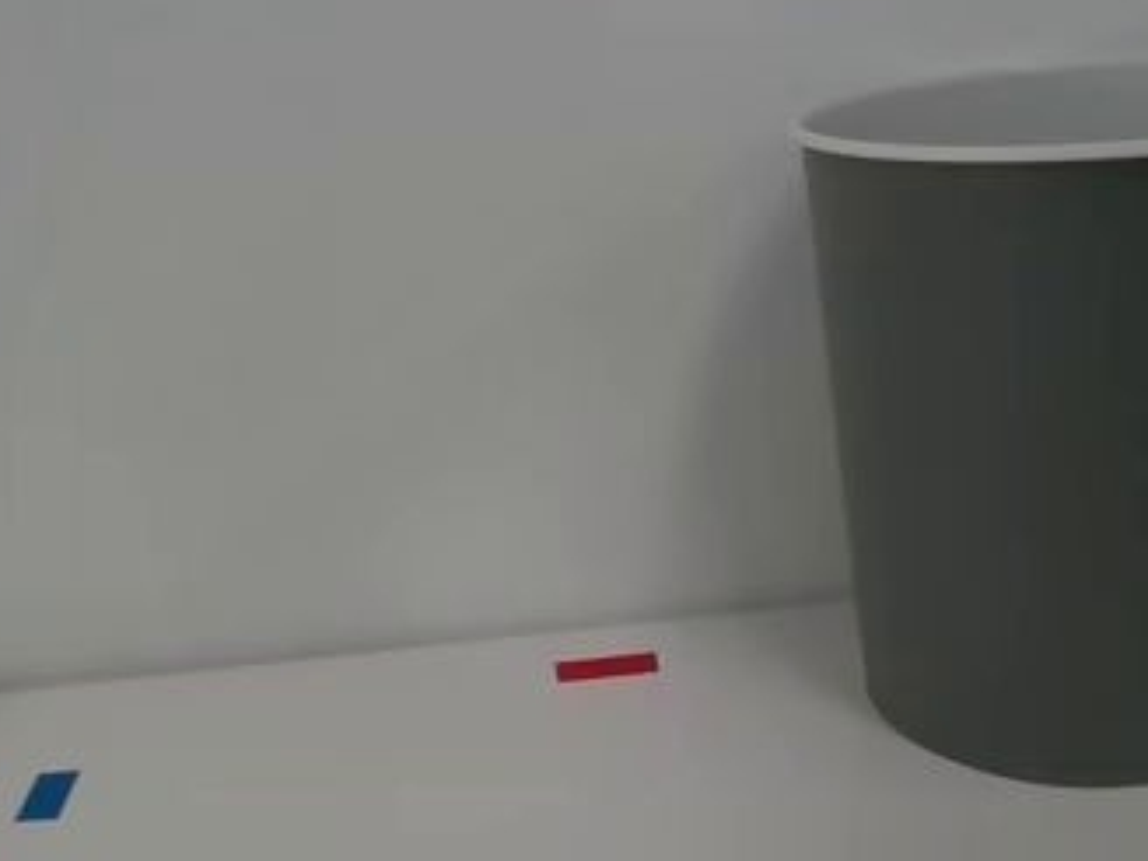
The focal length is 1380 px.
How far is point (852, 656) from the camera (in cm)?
61.1
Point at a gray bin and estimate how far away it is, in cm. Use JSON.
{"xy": [1090, 407], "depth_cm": 42.0}
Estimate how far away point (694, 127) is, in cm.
56.6
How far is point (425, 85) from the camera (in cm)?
55.4
